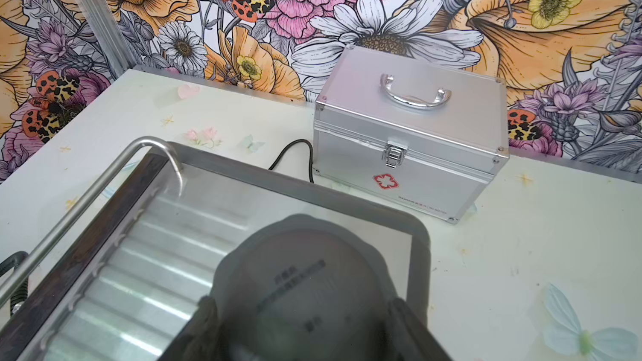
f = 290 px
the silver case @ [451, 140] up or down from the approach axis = down
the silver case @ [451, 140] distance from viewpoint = 37.3 centimetres
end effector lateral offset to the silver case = right: 19.0 centimetres
